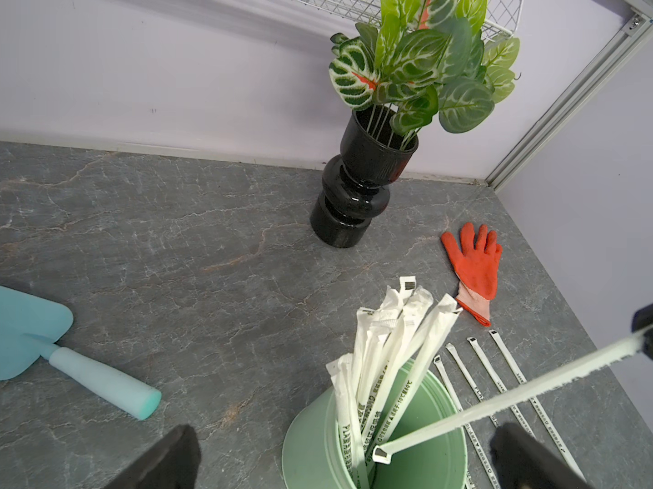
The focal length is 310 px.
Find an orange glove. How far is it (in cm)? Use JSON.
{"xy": [476, 262], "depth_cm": 58.0}
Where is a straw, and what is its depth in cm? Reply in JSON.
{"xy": [497, 339], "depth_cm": 51.2}
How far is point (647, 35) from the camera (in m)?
0.56
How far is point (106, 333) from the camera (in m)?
0.31
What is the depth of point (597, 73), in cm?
61.5
